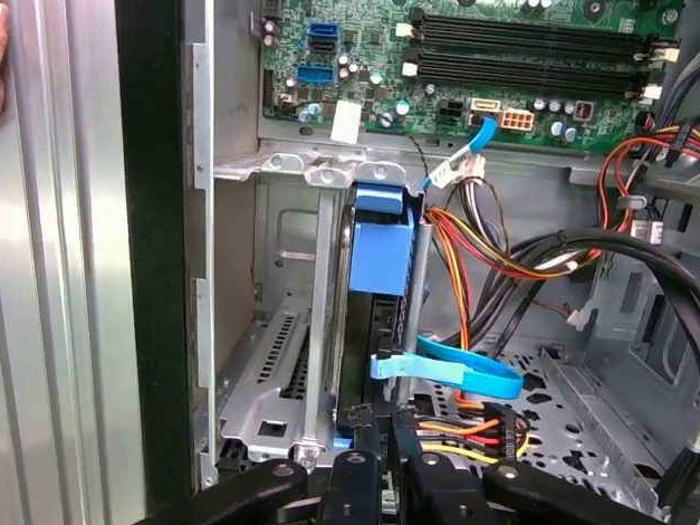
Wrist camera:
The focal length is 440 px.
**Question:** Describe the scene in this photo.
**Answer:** A black gripper reaches into an open metal computer case. A green circuit board is at the top, with bundles of coloured and black cables on the right. A blue plastic piece and a bright blue strap stand out near the middle, and a ribbed silvery surface runs down the left side.

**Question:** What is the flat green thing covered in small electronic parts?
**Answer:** A circuit board

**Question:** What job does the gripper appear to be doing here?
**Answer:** Working on a part inside a computer

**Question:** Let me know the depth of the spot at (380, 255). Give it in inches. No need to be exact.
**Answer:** 6

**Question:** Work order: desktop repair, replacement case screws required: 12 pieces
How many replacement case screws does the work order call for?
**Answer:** The work order calls for 12 pieces.

